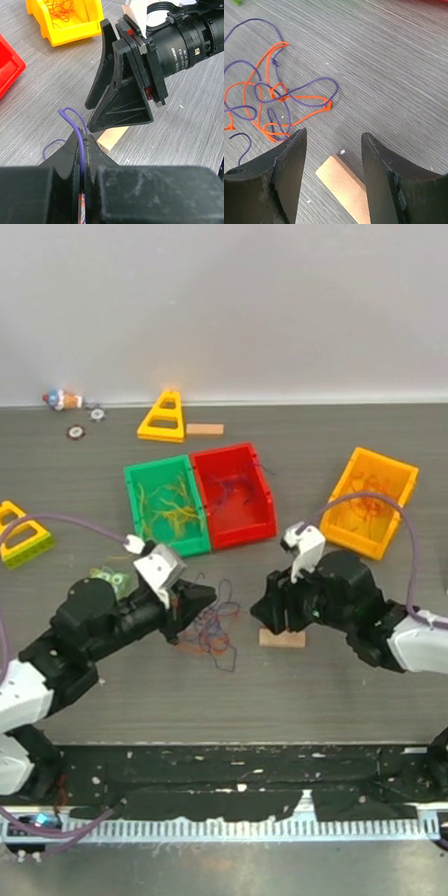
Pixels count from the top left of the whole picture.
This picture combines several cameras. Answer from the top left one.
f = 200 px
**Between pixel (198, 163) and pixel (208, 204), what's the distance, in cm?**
34.0 cm.

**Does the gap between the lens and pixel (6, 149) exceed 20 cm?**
Yes.

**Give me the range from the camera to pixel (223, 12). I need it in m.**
0.208 m.

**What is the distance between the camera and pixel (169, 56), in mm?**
213 mm.

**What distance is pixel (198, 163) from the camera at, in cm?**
34.2 cm.

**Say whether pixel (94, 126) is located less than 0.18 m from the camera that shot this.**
No.

